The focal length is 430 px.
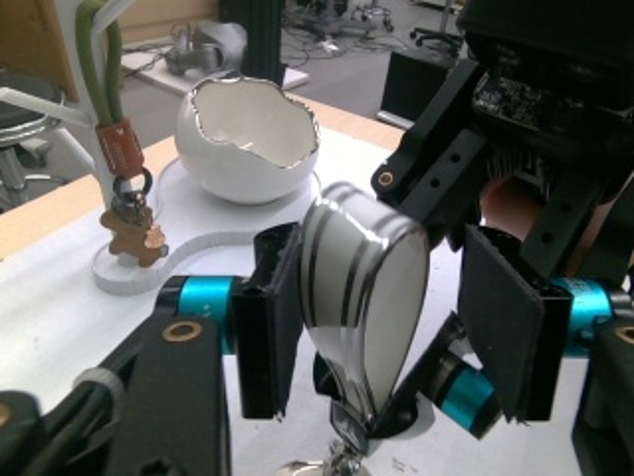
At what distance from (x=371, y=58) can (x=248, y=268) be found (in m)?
2.954

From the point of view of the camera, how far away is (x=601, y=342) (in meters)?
0.064

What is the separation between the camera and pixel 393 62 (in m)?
2.036

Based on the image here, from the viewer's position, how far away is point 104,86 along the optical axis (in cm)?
25.1

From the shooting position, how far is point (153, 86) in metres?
2.182

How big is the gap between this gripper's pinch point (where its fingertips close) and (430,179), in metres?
0.039

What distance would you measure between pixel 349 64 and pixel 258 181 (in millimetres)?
2709

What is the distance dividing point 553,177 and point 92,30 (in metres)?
0.237

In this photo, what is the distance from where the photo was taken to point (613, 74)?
10.2 centimetres

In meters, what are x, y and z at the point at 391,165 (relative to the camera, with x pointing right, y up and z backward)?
(0.025, 0.024, -0.144)

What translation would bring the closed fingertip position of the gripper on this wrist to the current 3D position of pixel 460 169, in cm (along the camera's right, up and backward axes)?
(2.8, 2.8, -2.0)

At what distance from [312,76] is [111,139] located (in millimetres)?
2487

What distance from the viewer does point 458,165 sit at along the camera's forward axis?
0.434ft

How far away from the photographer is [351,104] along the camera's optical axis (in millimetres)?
2322

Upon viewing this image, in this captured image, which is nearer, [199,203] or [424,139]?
[424,139]

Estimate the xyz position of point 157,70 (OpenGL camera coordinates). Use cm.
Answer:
(-83.1, 87.8, -227.8)

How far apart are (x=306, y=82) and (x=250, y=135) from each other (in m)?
2.187

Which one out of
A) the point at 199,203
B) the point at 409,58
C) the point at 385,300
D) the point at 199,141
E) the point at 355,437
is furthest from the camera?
the point at 409,58

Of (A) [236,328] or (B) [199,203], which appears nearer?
(A) [236,328]

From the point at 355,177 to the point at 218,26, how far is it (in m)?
2.034

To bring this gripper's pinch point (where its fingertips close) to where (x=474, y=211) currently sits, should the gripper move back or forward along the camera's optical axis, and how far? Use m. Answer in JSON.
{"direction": "forward", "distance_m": 0.042}

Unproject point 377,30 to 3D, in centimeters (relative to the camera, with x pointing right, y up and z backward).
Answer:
(51.5, 175.6, -359.1)

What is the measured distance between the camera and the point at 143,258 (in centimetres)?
33.5

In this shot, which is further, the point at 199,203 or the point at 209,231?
the point at 199,203

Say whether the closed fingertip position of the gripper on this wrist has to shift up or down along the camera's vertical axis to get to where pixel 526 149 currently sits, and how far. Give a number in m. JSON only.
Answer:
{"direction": "up", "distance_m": 0.034}

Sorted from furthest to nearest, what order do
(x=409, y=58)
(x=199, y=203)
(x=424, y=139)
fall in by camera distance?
1. (x=409, y=58)
2. (x=199, y=203)
3. (x=424, y=139)

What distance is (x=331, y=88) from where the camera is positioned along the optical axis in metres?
2.460
